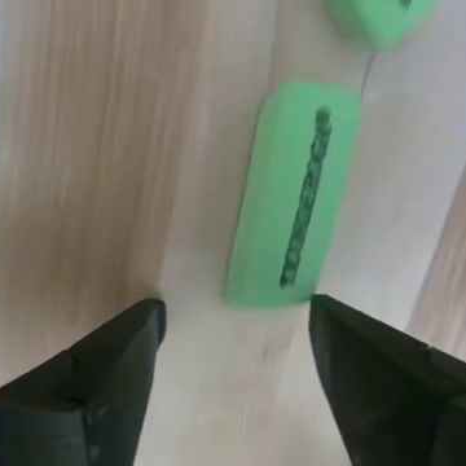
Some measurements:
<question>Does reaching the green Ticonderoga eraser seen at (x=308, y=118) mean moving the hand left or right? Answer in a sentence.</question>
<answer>Relative to the gripper, the green Ticonderoga eraser seen at (x=308, y=118) is on the right.</answer>
